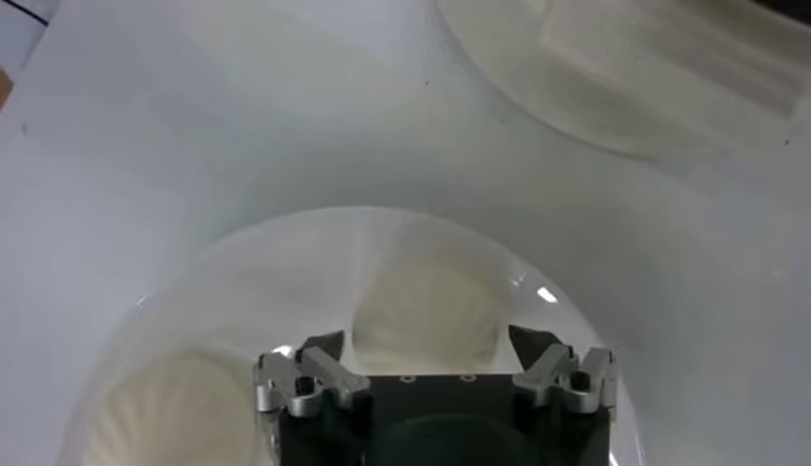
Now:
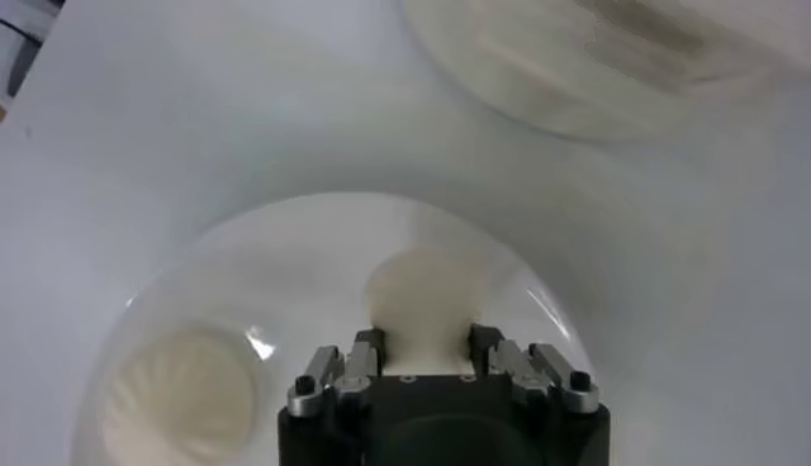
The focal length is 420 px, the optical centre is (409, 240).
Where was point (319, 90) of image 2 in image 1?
[342, 90]
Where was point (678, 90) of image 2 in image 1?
[746, 103]
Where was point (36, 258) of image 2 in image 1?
[28, 262]
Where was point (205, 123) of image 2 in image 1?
[216, 122]
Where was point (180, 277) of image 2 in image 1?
[179, 293]
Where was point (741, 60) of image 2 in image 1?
out of view
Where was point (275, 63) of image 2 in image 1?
[294, 59]
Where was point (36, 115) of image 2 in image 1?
[35, 107]
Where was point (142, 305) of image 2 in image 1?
[137, 322]
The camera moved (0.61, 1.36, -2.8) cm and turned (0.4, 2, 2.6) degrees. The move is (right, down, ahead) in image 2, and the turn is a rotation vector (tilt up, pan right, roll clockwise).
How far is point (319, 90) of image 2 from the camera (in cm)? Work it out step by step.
Match in image 1: (342, 90)
Lens distortion: small
With the camera's turn undone = (342, 90) rotated by (-0.4, -2, -2.6) degrees = (320, 96)
Parallax in y = 96 - 90 = 6 px, too small to triangulate
Depth by eye ≈ 28.1 cm
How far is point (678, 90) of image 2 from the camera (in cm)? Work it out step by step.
Match in image 1: (746, 103)
Lens distortion: small
With the camera's turn undone = (746, 103) rotated by (-0.4, -2, -2.6) degrees = (716, 95)
Parallax in x = 716 - 678 = 38 px
Pixels from centre = 716 - 409 = 307 px
Depth = (focal length · move right - pixels from centre · move ahead) / parallax = (420 · 0.61 - 307 · (-2.8)) / 38 = (256.2 - (-859.6)) / 38 = 1115.8 / 38 = 29.4 cm
